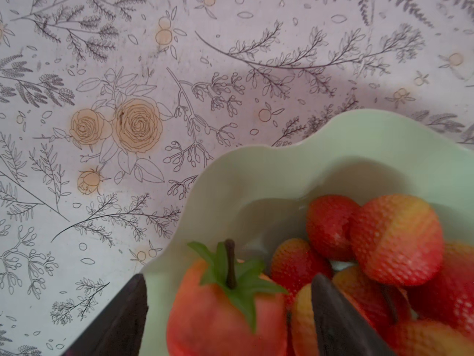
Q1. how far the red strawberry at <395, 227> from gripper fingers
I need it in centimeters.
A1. 7.1 cm

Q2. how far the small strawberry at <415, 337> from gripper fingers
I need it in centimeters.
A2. 7.2 cm

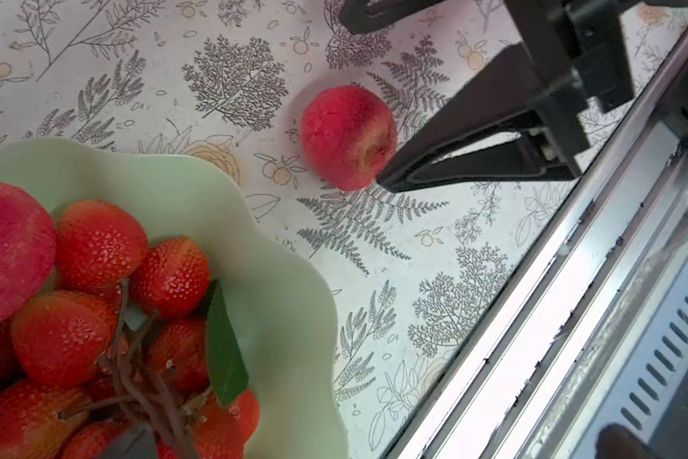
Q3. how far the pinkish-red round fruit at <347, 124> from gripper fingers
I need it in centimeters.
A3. 17.0 cm

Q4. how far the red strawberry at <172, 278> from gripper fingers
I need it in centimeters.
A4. 15.3 cm

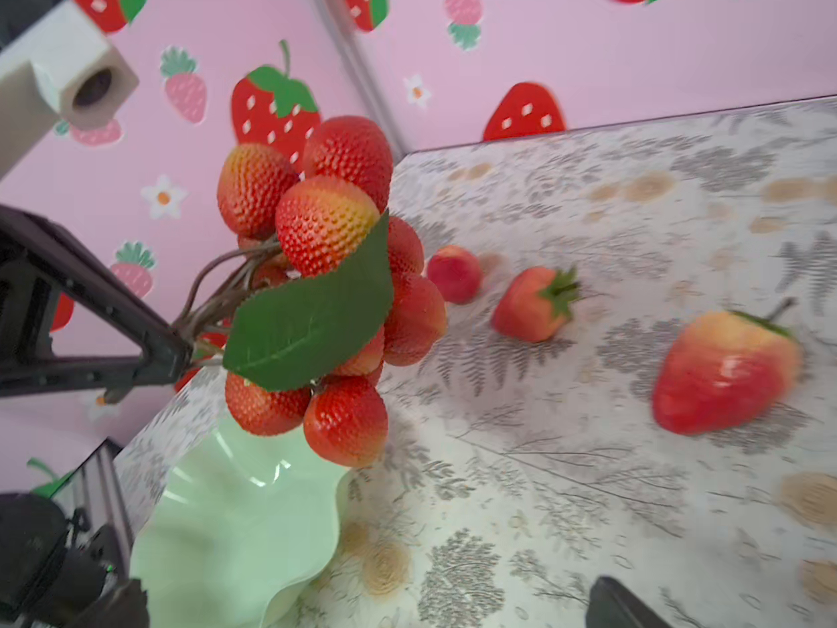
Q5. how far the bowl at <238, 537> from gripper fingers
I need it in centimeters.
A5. 36.5 cm

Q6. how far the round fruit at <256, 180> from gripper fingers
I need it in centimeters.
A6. 11.6 cm

